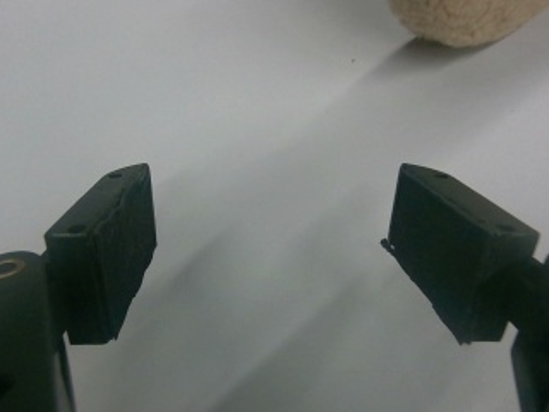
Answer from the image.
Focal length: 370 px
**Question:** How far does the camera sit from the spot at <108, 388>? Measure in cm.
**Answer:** 9.9 centimeters

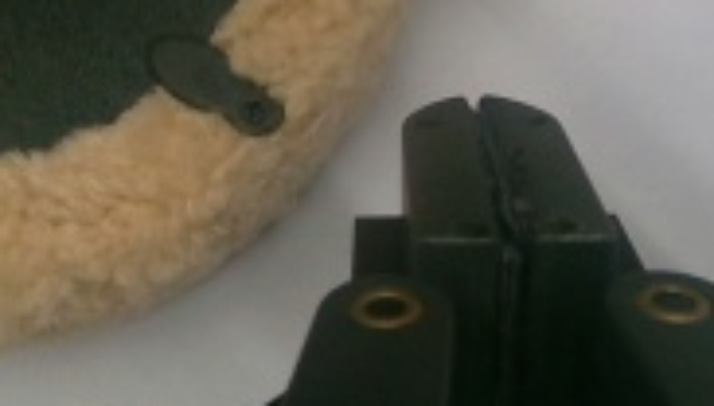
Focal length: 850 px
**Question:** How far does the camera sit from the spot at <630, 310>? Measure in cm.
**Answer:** 7.1 centimeters

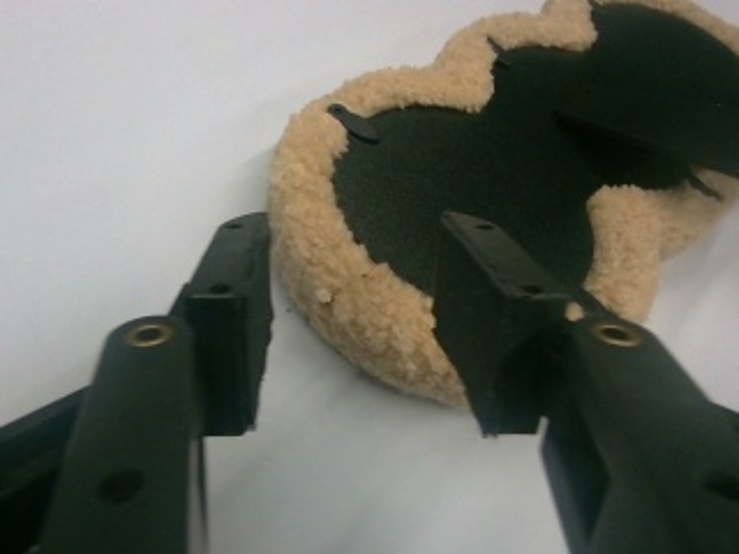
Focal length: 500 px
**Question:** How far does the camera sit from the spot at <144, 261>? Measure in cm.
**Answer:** 15.5 centimeters

